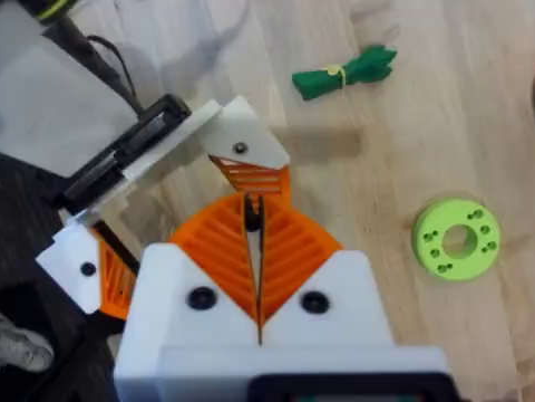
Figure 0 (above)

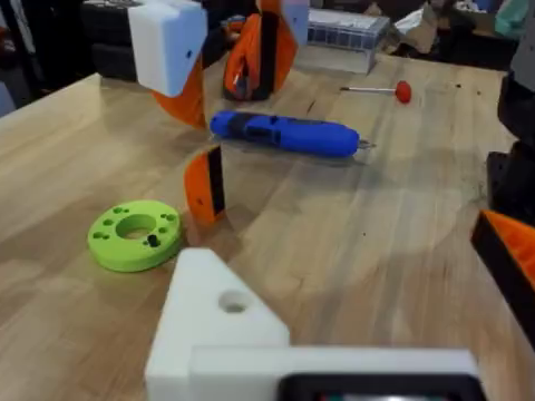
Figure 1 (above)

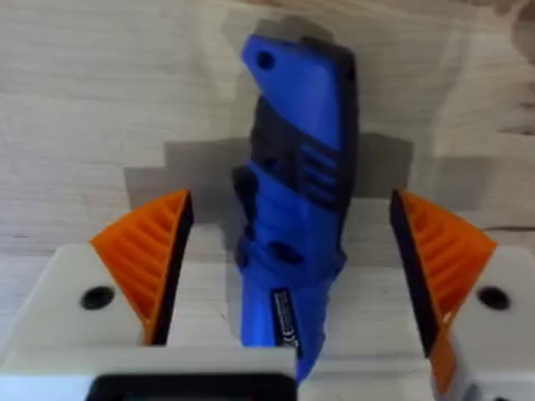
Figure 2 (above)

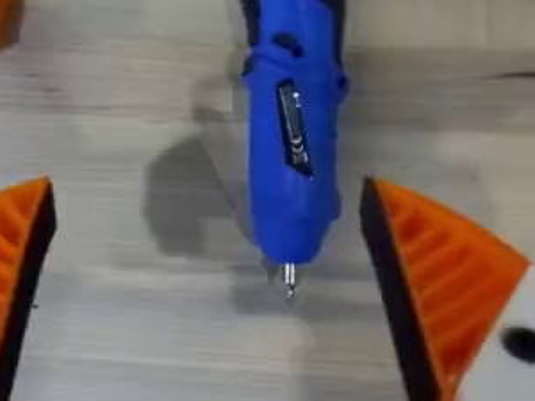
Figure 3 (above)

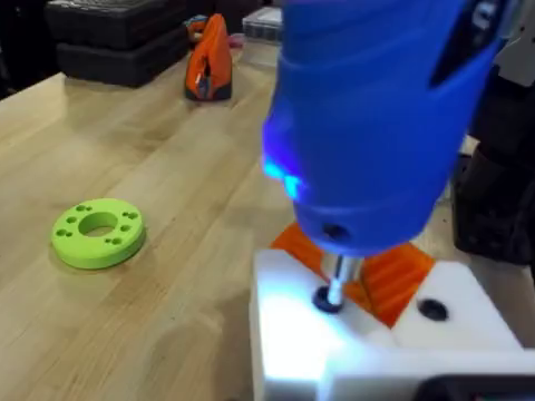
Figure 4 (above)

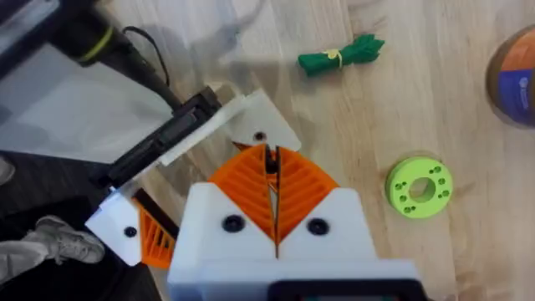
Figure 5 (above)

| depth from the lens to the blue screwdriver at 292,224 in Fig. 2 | 17.5cm |
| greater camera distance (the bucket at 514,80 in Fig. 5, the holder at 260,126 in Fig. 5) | The bucket |
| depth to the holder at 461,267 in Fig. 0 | 44.4cm |
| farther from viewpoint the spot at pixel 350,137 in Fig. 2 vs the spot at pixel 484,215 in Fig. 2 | The spot at pixel 484,215 in Fig. 2 |
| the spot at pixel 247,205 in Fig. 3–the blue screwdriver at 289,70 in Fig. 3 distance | 8.9cm |
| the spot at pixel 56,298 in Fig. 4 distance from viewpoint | 34.0cm |
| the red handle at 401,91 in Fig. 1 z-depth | 70.1cm |
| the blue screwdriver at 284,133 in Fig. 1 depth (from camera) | 53.7cm |
